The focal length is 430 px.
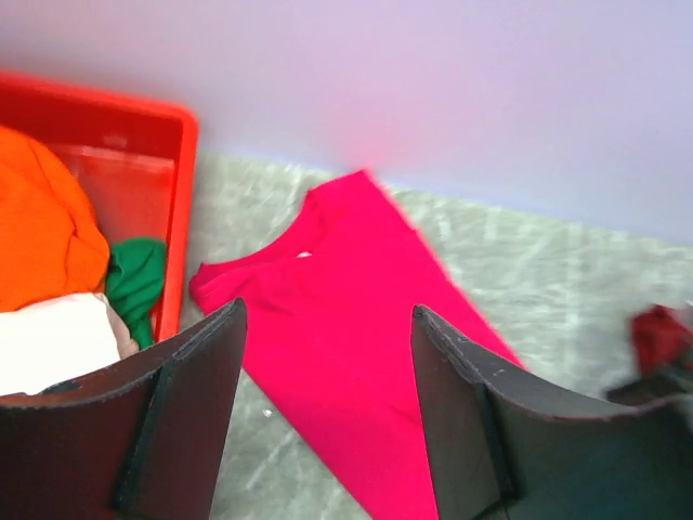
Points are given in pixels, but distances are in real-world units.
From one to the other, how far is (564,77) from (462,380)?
384 mm

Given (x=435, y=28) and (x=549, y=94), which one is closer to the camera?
(x=435, y=28)

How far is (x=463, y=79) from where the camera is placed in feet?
1.237

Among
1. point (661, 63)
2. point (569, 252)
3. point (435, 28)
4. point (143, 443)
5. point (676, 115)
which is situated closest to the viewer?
point (143, 443)

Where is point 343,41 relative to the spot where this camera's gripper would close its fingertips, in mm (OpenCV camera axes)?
(5, -195, 189)

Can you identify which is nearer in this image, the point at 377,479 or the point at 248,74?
the point at 248,74

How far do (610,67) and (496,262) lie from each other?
0.264 meters

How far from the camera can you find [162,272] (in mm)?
369

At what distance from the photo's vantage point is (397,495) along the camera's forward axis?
415 mm

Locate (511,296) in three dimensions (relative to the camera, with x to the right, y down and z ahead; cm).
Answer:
(21.9, 4.4, 55.5)

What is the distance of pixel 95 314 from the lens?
0.310m

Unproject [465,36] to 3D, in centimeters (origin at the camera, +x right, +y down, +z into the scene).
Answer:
(9.5, -17.9, 33.3)

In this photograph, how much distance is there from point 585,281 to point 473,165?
26.4 cm

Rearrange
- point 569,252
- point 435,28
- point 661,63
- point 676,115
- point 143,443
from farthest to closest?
point 569,252, point 676,115, point 661,63, point 435,28, point 143,443

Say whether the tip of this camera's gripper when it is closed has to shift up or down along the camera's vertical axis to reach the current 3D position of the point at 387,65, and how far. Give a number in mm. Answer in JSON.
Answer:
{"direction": "up", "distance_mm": 187}

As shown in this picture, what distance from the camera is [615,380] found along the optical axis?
57.5 centimetres

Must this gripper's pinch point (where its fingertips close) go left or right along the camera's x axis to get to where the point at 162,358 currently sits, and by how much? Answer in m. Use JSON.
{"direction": "left", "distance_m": 0.034}

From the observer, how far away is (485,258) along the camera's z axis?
558 mm

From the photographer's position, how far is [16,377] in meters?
0.288

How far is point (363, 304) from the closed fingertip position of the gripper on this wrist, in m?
0.318

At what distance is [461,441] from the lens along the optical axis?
8.5 cm

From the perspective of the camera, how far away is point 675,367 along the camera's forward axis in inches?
16.11

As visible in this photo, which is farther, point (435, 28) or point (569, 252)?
point (569, 252)

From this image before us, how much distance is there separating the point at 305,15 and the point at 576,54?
0.225 meters

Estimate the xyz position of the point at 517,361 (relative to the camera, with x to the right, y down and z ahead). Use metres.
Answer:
(0.214, 0.122, 0.524)

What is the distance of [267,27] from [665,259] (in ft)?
2.353

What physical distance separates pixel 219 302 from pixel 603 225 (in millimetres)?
593
